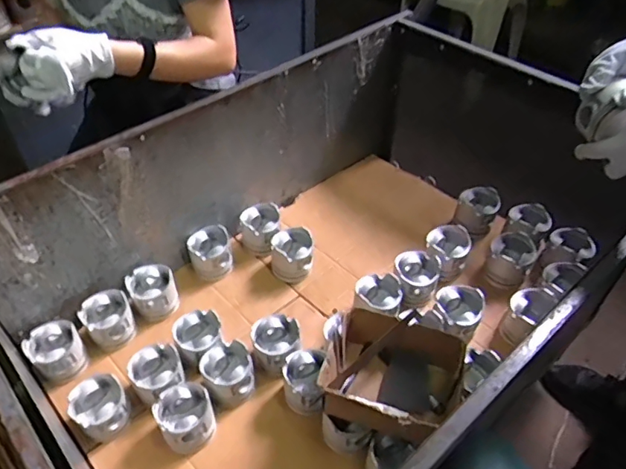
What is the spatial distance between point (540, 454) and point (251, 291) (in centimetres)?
74.5

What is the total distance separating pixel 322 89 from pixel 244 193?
29.2cm

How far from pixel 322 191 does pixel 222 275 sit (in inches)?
14.01

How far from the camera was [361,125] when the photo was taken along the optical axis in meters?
1.343

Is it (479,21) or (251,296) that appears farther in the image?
(479,21)

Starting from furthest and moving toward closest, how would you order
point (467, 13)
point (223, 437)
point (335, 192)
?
point (467, 13)
point (335, 192)
point (223, 437)

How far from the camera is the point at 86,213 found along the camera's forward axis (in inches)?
35.67

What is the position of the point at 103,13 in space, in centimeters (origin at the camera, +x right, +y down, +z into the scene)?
(-38.6, -40.7, 94.3)

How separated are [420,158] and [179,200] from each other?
2.406 feet

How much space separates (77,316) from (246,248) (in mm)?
384

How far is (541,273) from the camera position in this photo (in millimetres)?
1036

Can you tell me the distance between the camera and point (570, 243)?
3.578 feet

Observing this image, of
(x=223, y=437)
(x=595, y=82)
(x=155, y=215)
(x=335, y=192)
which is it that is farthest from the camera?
(x=335, y=192)

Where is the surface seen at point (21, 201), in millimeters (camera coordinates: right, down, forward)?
(-470, -53, 814)

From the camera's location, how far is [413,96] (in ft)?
4.262

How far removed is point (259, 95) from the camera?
1.043m

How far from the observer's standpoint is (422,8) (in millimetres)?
1209

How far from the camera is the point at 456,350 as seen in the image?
0.829 m

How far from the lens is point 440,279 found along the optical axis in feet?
3.562

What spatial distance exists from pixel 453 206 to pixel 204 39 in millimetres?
648

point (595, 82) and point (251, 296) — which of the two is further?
point (251, 296)

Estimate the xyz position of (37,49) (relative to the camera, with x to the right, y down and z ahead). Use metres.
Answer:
(-0.424, -0.285, 0.784)

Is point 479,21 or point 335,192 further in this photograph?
point 479,21
